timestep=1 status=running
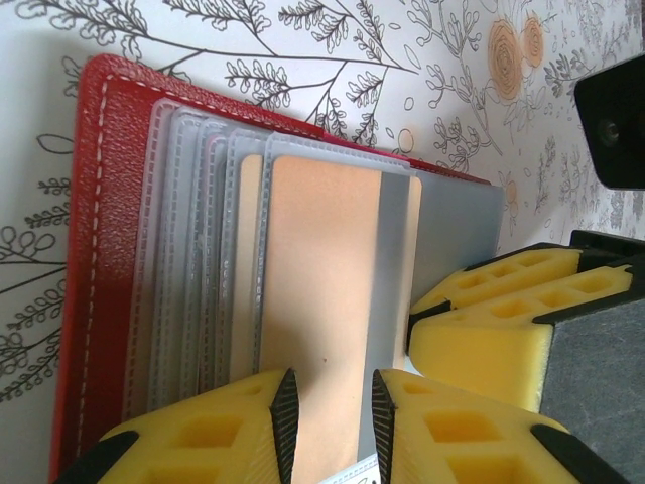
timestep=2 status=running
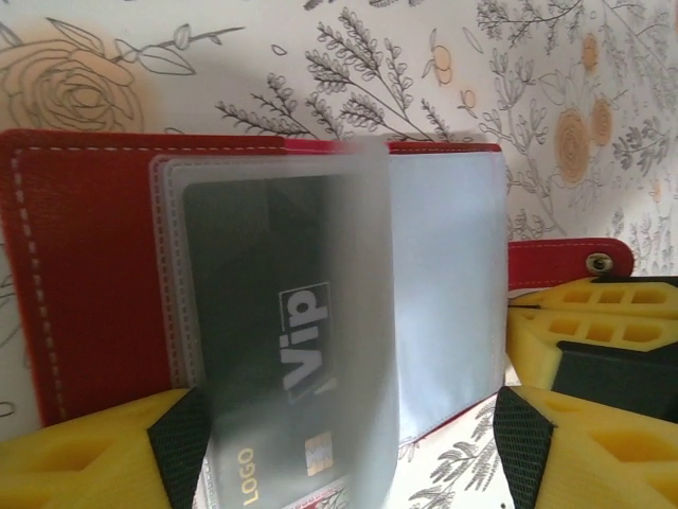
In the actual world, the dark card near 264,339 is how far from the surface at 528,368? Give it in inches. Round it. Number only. 4
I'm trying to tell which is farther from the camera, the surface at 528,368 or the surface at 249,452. surface at 528,368
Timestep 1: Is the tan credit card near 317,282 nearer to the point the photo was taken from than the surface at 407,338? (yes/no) Yes
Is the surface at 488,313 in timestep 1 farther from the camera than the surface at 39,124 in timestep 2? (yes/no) Yes
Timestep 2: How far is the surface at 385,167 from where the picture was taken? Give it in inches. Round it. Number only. 5
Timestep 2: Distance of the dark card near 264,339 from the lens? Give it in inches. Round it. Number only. 4
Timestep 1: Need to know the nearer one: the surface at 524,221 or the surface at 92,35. surface at 92,35
